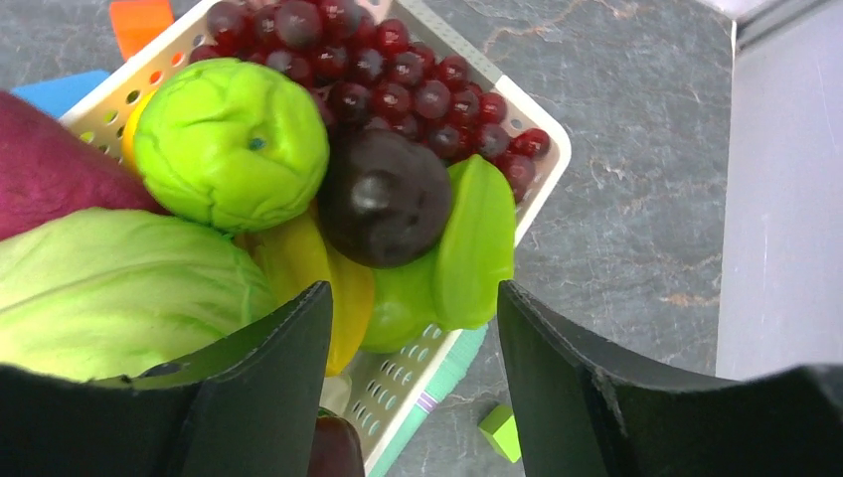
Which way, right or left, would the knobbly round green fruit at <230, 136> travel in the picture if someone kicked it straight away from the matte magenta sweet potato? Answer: right
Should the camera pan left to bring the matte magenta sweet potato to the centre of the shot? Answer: yes
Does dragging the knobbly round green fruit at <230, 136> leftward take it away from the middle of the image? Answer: yes
